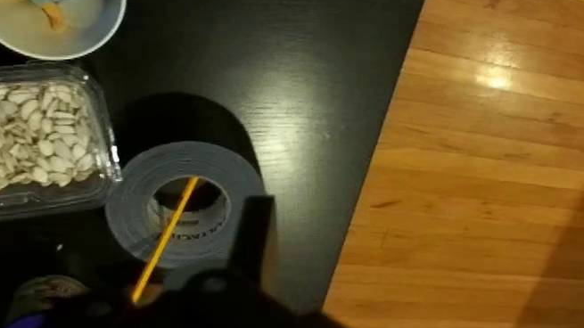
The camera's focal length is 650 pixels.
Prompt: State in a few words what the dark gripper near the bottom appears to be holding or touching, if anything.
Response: Possibly the roll of tape

Prompt: Is the surface at <316, 306> nearer than 2 meters to the camera or not?
Response: yes

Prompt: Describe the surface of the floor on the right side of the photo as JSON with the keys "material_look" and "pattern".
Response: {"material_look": "wood", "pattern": "parallel planks with visible grain"}

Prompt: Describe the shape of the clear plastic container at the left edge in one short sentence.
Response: It looks like a rectangular box with rounded corners, partly cut off by the photo's edge.

Prompt: Depth to the tape roll located at <135, 209>, please. Round it.
Response: about 0.6 meters

